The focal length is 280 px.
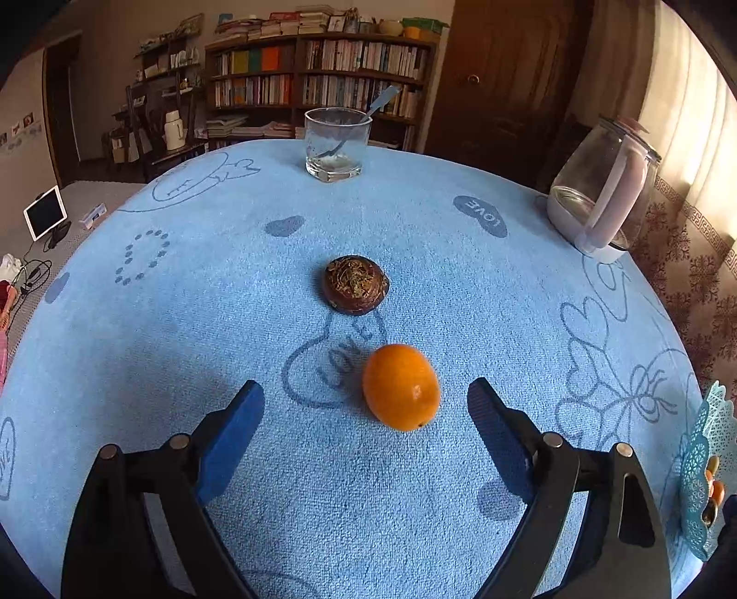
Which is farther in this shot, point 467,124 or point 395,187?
point 467,124

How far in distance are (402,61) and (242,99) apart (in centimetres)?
115.3

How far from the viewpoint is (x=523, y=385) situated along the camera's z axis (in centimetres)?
15.7

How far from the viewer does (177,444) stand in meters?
0.063

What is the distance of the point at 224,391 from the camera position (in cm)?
13.3

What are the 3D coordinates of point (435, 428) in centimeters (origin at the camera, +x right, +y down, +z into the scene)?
(3.7, 6.6, 13.7)

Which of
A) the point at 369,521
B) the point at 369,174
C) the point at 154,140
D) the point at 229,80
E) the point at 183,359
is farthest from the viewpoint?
the point at 229,80

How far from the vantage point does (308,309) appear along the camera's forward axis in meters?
0.176

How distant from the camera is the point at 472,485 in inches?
4.61

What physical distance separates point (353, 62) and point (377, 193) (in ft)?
5.282

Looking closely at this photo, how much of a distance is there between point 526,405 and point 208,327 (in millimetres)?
203

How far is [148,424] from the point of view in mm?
109

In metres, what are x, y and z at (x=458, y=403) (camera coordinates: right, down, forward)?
(0.053, 0.057, 0.148)

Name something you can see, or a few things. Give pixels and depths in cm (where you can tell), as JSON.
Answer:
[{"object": "dark brown fruit", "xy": [356, 284], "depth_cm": 16.9}, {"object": "drinking glass", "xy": [337, 145]}, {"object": "orange", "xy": [401, 387], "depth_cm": 12.0}, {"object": "glass kettle", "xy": [599, 194]}, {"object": "blue towel cloth", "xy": [415, 507], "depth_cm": 10.9}, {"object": "counter", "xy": [184, 323], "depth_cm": 15.2}]

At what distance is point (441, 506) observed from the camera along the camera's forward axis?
0.109 meters

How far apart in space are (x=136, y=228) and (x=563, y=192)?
524mm

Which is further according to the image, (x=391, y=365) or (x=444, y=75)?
(x=444, y=75)

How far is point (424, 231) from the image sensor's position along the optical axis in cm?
24.7
